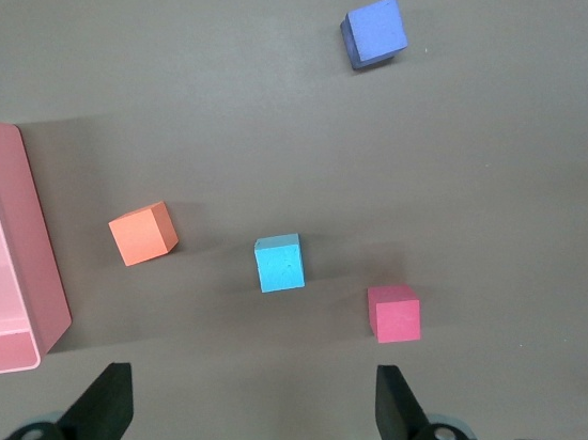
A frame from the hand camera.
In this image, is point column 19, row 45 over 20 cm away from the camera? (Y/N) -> Y.
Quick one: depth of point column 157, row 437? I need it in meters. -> 0.661 m.
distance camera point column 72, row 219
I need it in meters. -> 0.581 m.
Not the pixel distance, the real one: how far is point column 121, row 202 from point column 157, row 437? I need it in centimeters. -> 38.7 cm.
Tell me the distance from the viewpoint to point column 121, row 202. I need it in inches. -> 22.8 in.
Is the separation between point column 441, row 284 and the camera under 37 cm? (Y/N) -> N.
